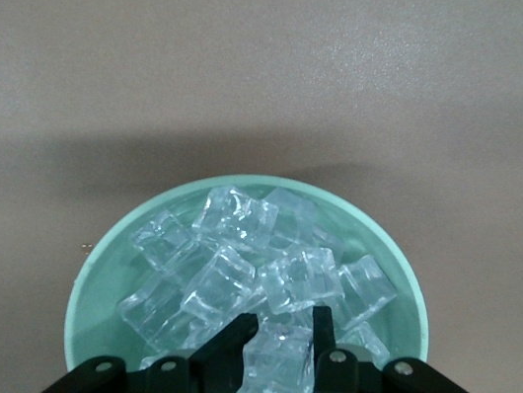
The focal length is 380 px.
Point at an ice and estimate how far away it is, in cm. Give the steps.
Location: (302, 278)
Endpoints: (264, 290), (335, 267)
Size in pixels = √((335 − 264)² + (290 − 267)²) = 75 px
Actual size ≈ 3.2 cm
Depth = focal length × actual size / size in pixels = 380 × 3.2 / 75 = 16.2 cm
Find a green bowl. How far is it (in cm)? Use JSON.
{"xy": [113, 271], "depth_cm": 14.7}
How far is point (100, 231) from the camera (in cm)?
18.3
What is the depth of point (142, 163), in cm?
17.7
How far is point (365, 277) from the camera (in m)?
0.16
